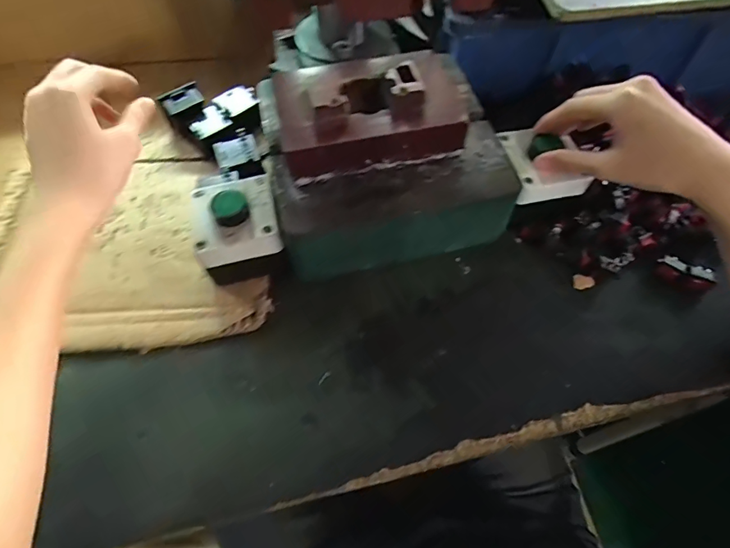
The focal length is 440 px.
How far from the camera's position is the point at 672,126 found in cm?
29.6

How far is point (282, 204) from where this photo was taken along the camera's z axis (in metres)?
0.34

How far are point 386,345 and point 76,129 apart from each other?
255 millimetres

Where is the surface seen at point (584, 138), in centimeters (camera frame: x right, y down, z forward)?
(20.6, -12.7, 41.1)

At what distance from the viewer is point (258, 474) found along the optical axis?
1.017ft

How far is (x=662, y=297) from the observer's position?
35.7 cm

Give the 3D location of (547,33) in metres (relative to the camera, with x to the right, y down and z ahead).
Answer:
(0.171, -0.225, 0.410)

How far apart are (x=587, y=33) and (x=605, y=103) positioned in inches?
7.04

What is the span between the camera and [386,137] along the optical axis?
1.084 ft

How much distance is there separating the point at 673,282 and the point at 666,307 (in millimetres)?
23

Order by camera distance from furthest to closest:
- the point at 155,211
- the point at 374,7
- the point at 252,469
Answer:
the point at 155,211
the point at 252,469
the point at 374,7

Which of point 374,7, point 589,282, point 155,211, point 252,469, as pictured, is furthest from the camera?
point 155,211

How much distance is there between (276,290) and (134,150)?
0.480ft

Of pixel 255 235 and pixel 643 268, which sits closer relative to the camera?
pixel 255 235

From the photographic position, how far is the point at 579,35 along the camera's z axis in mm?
430

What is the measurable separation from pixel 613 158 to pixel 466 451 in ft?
0.79

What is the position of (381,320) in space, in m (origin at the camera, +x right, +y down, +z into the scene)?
(0.014, 0.038, 0.359)

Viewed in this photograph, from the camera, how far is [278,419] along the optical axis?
1.067 feet

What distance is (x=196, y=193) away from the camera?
0.36 meters

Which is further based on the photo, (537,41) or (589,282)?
(537,41)

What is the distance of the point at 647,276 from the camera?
0.37 m

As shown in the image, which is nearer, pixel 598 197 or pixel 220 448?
pixel 220 448

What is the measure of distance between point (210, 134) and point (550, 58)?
34.5 centimetres
